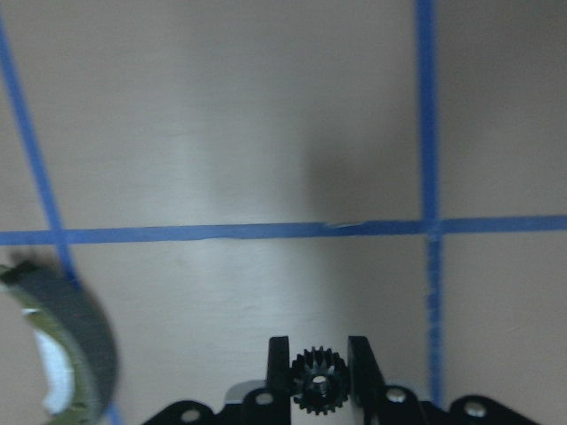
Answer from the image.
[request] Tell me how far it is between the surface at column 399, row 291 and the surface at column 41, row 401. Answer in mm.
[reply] about 276 mm
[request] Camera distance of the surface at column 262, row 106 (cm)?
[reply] about 23.6 cm
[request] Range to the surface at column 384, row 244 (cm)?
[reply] about 25.6 cm
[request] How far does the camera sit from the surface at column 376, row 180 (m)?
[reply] about 0.244 m
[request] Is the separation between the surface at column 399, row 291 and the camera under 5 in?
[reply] no
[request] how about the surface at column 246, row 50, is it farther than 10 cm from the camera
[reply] yes
